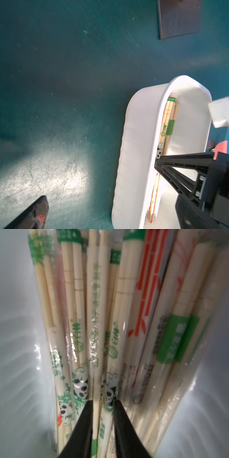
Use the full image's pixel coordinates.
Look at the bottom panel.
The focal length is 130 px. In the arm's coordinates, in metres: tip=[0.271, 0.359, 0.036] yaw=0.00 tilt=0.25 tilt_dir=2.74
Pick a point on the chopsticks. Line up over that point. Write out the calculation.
Chopsticks: pixel (96, 318)
Going straight down, the gripper lands at: (100, 412)
Offset right in the image ≈ -0.003 m
Offset up in the image ≈ 0.065 m
Image right, in the arm's axes = (cos(yaw), sin(yaw)) = (cos(0.00), sin(0.00)) = (1.000, 0.000)
Image up, in the arm's axes = (-sin(yaw), cos(yaw)) = (0.000, 1.000)
Move = offset right × image right + offset up × image up = -0.003 × (1.000, 0.000) + 0.065 × (0.000, 1.000) = (-0.003, 0.065) m
Goal = tip + move = (0.271, 0.359) + (-0.003, 0.065) = (0.268, 0.424) m
Distance to move = √((-0.003)² + 0.065²) = 0.065 m
Already lined up (within 0.02 m)? 0.065 ≥ 0.02, so no
